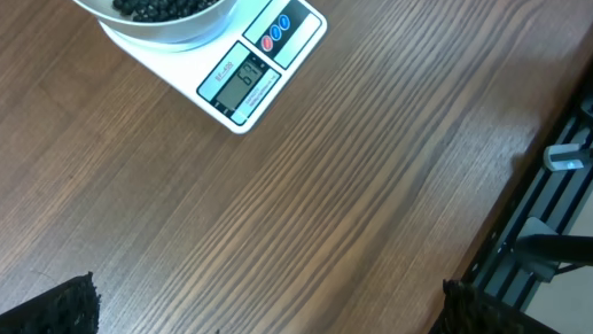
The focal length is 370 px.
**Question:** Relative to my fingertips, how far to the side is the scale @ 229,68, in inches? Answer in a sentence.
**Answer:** The lateral shift required before the jaws line up with the scale @ 229,68 is 1.8 in to the left.

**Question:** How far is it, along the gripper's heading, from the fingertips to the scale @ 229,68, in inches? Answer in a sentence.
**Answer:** To be level with the scale @ 229,68, the gripper must still advance 11.5 in.

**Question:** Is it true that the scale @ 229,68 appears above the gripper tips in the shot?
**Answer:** Yes.

